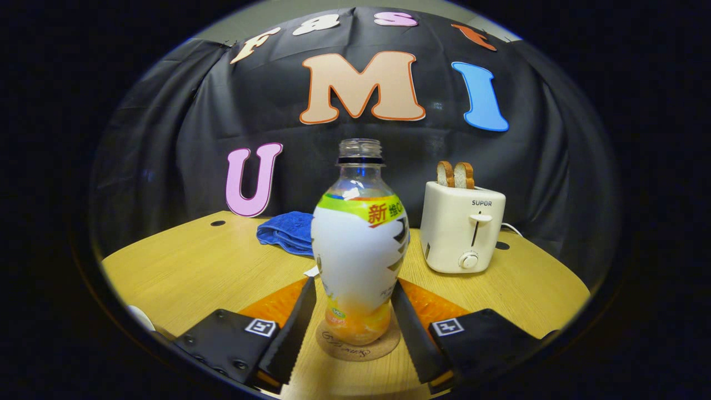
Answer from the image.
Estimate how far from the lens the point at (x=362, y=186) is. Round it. 4 inches
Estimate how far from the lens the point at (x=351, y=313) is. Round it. 4 inches
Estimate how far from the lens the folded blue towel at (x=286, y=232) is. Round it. 16 inches
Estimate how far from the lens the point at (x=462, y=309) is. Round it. 3 inches
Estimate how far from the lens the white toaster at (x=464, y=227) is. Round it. 10 inches
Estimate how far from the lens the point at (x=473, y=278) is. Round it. 10 inches
